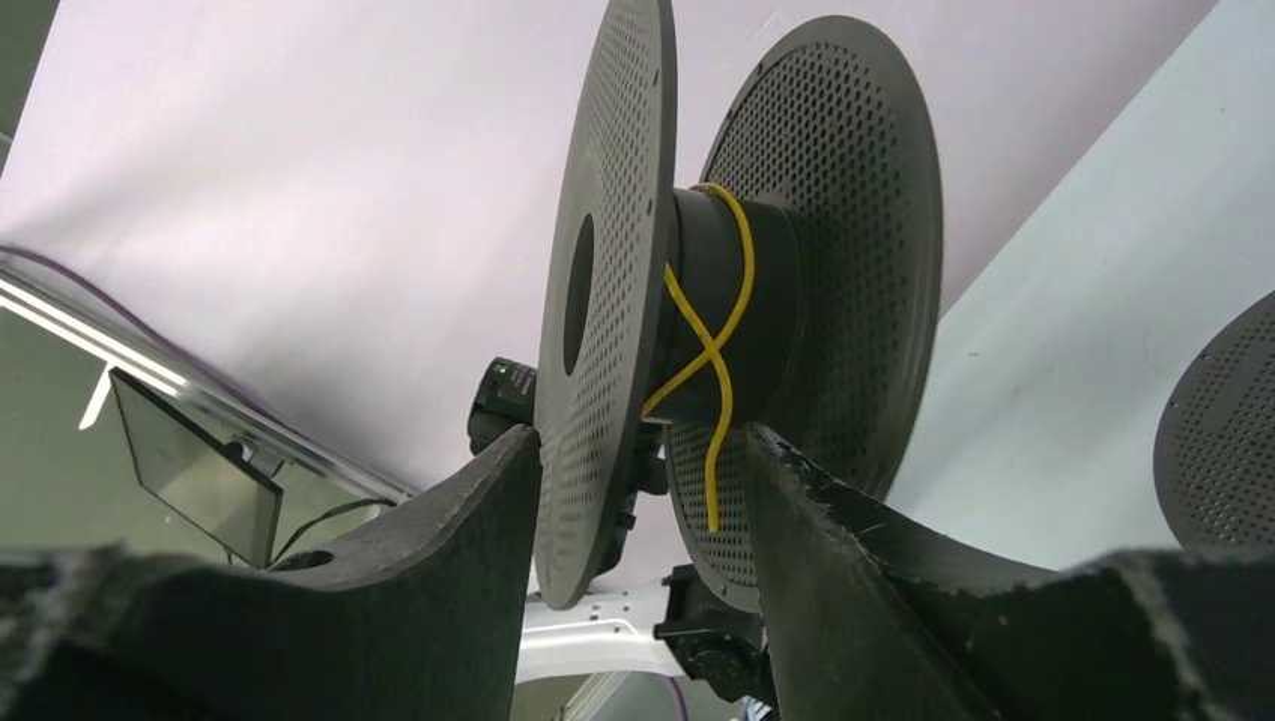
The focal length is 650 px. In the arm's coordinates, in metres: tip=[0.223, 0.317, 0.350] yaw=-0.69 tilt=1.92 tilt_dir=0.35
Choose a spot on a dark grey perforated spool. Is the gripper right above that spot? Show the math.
Dark grey perforated spool: pixel (1215, 436)
Spot straight below the gripper: (640, 437)
Gap right in the image ≈ 0.116 m
Gap up in the image ≈ 0.149 m
Image right, in the arm's axes = (cos(yaw), sin(yaw)) = (cos(-0.69), sin(-0.69)) = (0.771, -0.637)
Image up, in the arm's axes = (-sin(yaw), cos(yaw)) = (0.637, 0.771)
Move = gap right × image right + gap up × image up = 0.116 × (0.771, -0.637) + 0.149 × (0.637, 0.771) = (0.184, 0.041) m
New position = tip + move = (0.223, 0.317) + (0.184, 0.041) = (0.407, 0.358) m
Distance to move = √(0.184² + 0.041²) = 0.189 m
Lined up (within 0.02 m)? 0.189 ≥ 0.02, so no
